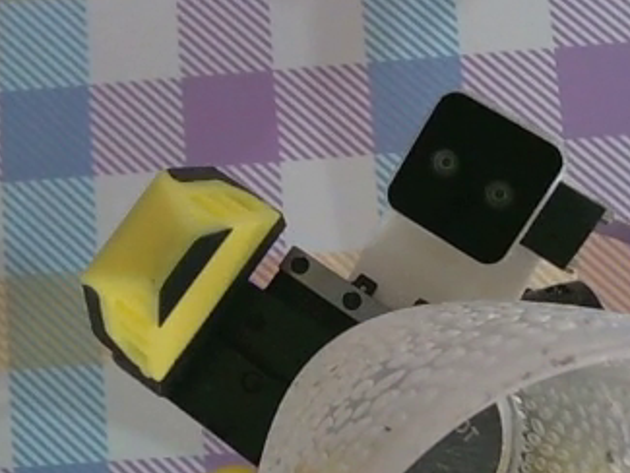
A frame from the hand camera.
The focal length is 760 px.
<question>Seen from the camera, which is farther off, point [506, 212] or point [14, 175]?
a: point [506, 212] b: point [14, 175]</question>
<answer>b</answer>
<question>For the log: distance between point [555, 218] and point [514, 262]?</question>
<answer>18 mm</answer>
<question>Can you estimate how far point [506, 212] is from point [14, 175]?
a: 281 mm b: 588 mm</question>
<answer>b</answer>
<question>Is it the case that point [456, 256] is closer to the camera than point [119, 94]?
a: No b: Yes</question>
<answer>b</answer>
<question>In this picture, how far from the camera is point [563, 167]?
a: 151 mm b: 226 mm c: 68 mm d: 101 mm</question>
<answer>b</answer>
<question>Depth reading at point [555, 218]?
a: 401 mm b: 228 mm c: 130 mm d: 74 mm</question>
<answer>b</answer>
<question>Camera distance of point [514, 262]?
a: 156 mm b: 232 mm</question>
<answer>b</answer>
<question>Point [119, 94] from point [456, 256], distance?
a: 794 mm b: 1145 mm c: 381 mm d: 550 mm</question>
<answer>d</answer>
